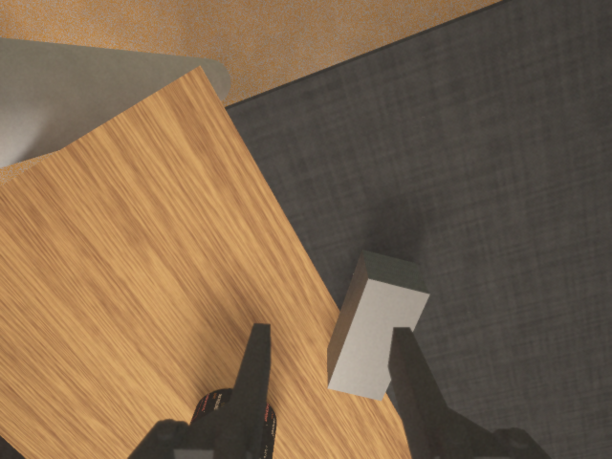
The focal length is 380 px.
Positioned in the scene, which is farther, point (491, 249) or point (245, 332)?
point (245, 332)

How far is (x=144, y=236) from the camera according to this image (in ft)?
0.93

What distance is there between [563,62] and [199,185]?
23.9 centimetres

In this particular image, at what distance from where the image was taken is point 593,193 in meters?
0.26

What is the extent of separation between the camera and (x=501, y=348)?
0.31 meters

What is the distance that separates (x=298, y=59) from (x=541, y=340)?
2.296 ft

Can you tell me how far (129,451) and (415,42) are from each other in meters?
0.43

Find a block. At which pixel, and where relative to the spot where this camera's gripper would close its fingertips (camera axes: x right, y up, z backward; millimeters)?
(371, 322), offset (34, -20, -118)

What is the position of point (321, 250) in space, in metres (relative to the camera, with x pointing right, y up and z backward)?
(0.012, -0.015, -0.280)

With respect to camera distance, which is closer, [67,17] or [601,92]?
[601,92]

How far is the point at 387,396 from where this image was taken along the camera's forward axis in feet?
1.08

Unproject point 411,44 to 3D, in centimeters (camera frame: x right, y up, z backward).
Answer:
(6.2, 10.9, -22.6)

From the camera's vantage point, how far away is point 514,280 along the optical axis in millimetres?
283

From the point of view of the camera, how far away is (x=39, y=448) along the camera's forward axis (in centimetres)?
37.6

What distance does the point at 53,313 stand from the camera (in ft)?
1.02

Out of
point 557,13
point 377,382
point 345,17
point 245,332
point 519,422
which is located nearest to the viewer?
point 557,13

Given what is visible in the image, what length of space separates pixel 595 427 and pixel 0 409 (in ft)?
1.76

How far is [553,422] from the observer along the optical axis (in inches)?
13.15
